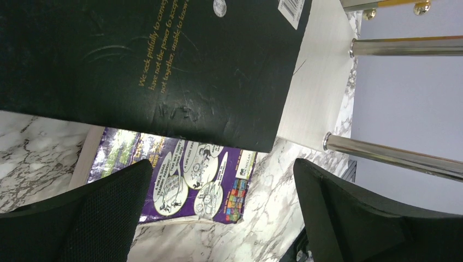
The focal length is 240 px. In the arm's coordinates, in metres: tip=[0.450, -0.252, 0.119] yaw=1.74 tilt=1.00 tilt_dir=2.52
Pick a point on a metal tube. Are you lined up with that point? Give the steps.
Metal tube: pixel (443, 167)
Spot straight below the gripper: (156, 141)
Gap right in the image ≈ 0.272 m
Gap up in the image ≈ -0.055 m
Image right, in the arm's axes = (cos(yaw), sin(yaw)) = (cos(1.74), sin(1.74)) = (-0.168, 0.986)
Image up, in the arm's axes = (-sin(yaw), cos(yaw)) = (-0.986, -0.168)
Move = gap right × image right + gap up × image up = 0.272 × (-0.168, 0.986) + (-0.055) × (-0.986, -0.168) = (0.009, 0.277) m
Target = tip + move = (0.450, -0.252) + (0.009, 0.277) = (0.459, 0.025) m
Length of the move = √(0.009² + 0.277²) = 0.277 m
Lined up (within 0.02 m)? 0.277 ≥ 0.02, so no
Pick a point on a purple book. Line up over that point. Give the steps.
Purple book: pixel (201, 171)
Spot straight below the gripper: (156, 141)
Gap right in the image ≈ 0.048 m
Gap up in the image ≈ -0.043 m
Image right, in the arm's axes = (cos(yaw), sin(yaw)) = (cos(1.74), sin(1.74)) = (-0.168, 0.986)
Image up, in the arm's axes = (-sin(yaw), cos(yaw)) = (-0.986, -0.168)
Move = gap right × image right + gap up × image up = 0.048 × (-0.168, 0.986) + (-0.043) × (-0.986, -0.168) = (0.034, 0.055) m
Target = tip + move = (0.450, -0.252) + (0.034, 0.055) = (0.484, -0.197) m
Length of the move = √(0.034² + 0.055²) = 0.065 m
Lined up before the move (within 0.02 m)? 0.065 ≥ 0.02, so no
